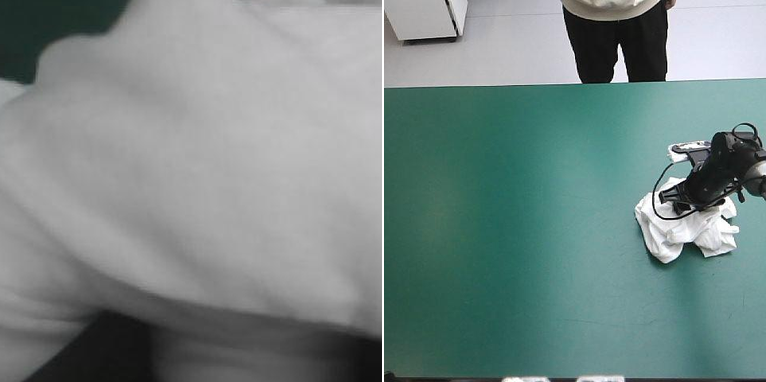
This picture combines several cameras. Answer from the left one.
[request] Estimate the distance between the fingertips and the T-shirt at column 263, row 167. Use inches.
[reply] 2.0
